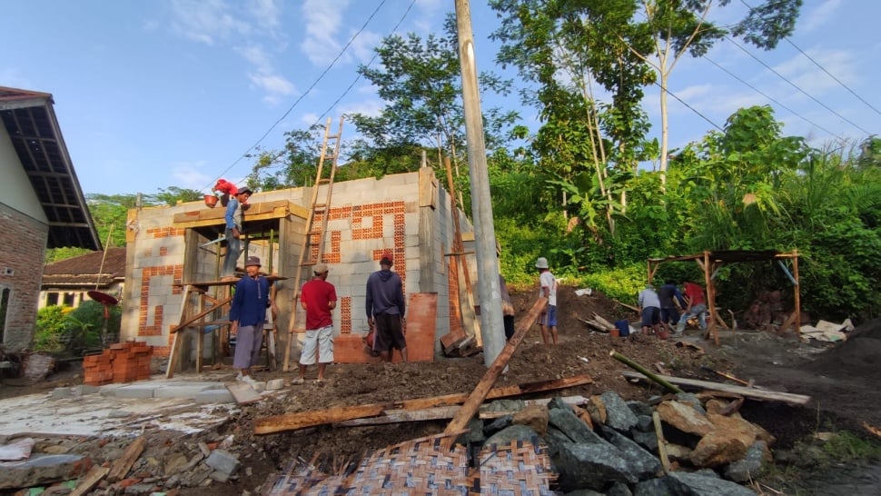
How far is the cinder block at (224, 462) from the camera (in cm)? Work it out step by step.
Edge pixels: (209, 454), (237, 469)
Physical span ≈ 26.3 cm
Span in pixels = sqrt((237 - 209)^2 + (469 - 454)^2) = 32 px
Focal length ≈ 450 px
Depth = focal length * physical span / span in pixels = 450 * 26.3 / 32 = 369.8 cm
